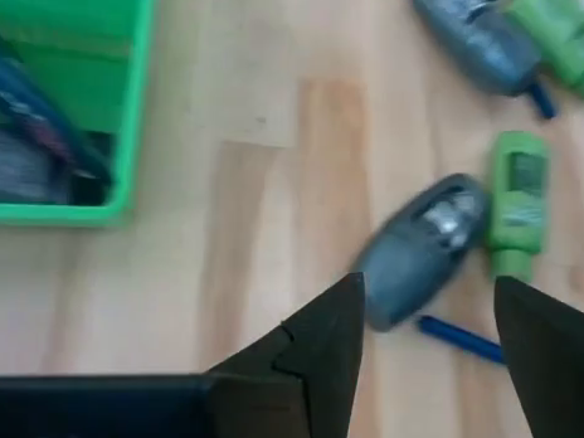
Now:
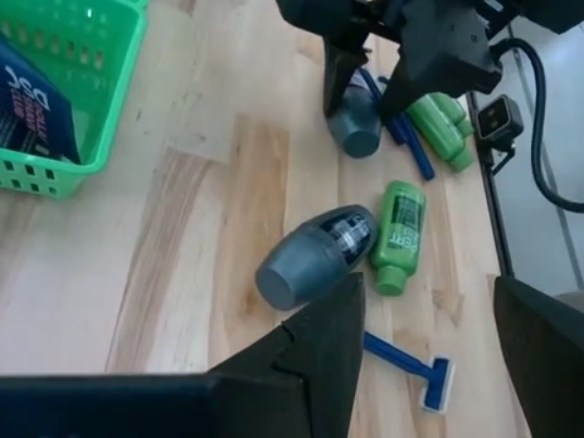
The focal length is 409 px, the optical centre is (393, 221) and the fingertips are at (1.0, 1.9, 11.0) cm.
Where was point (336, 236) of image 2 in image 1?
[436, 227]
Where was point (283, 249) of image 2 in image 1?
[371, 254]
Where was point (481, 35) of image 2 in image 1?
out of view
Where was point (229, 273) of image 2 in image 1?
[312, 283]
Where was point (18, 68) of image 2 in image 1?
[14, 91]
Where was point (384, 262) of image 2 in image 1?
[500, 245]
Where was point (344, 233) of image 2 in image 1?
[445, 220]
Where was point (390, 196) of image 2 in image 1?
[503, 155]
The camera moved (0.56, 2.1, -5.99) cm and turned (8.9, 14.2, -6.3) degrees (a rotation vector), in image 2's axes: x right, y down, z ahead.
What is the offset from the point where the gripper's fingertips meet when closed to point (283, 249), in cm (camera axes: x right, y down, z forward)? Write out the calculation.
Same point in image 1: (371, 254)
Lens distortion: small
With the camera's turn undone = (371, 254) rotated by (-8.9, -14.2, 6.3) degrees = (256, 314)
Disparity in y = 314 - 249 = 65 px
Pixels from centre = 314 - 221 = 93 px
Depth = (focal length * move down - pixels from centre * move ahead) / disparity = (409 * 2.1 - 93 * (-5.99)) / 65 = (858.9 - (-557.07)) / 65 = 1415.97 / 65 = 21.8 cm
Right of the camera = (x - centre x) * depth / focal length = (283 - 393) * 21.8 / 409 = -5.9 cm
Down from the camera = (y - centre y) * depth / focal length = (249 - 221) * 21.8 / 409 = 1.5 cm
Offset = (right, down, depth) - fingertips = (-5.9, 1.5, 21.8) - (1.0, 1.9, 11.0) = (-6.9, -0.4, 10.8) cm
Would closing now pinch that exact spot? no
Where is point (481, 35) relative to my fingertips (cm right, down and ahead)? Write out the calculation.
Same point in image 1: out of view, so can't triangulate
Depth by eye ~ 22.9 cm
Right of the camera = (x - centre x) * depth / focal length = (481 - 393) * 22.9 / 409 = 4.9 cm
Down from the camera = (y - centre y) * depth / focal length = (35 - 221) * 22.9 / 409 = -10.4 cm
Offset = (right, down, depth) - fingertips = (4.9, -10.4, 22.9) - (1.0, 1.9, 11.0) = (3.9, -12.3, 11.9) cm
Would closing now pinch that exact spot? no
